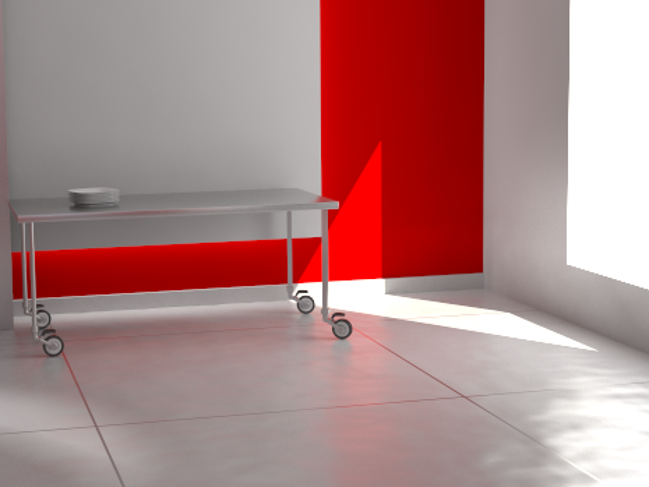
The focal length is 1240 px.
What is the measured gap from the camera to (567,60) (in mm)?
6419

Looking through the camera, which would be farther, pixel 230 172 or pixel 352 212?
pixel 352 212

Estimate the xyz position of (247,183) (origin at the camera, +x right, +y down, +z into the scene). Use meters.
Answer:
(-0.42, -0.33, 6.69)

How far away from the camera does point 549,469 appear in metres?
4.24

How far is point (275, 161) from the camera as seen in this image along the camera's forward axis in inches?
265

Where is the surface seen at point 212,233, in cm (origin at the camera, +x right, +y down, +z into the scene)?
(-60, -5, 667)

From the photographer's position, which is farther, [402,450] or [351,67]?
[351,67]

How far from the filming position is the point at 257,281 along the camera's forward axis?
7095 millimetres

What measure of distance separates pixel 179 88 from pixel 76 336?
55.9 inches

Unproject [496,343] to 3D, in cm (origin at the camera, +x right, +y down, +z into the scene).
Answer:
(82, 48, 606)

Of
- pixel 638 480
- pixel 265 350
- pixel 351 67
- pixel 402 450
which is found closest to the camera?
pixel 638 480

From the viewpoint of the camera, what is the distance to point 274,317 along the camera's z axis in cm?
667

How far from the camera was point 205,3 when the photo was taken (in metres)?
6.48

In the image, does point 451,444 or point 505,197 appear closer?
point 451,444

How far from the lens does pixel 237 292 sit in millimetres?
7051

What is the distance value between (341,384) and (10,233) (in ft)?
6.70

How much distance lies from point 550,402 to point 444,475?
102cm

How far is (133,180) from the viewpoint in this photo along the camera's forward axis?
6495mm

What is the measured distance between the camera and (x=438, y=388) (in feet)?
17.2

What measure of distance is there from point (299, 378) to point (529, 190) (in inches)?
83.7

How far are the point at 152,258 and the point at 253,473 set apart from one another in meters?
2.91

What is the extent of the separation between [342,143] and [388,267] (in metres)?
0.79

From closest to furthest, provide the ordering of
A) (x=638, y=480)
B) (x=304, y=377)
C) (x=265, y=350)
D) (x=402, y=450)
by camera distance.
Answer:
1. (x=638, y=480)
2. (x=402, y=450)
3. (x=304, y=377)
4. (x=265, y=350)
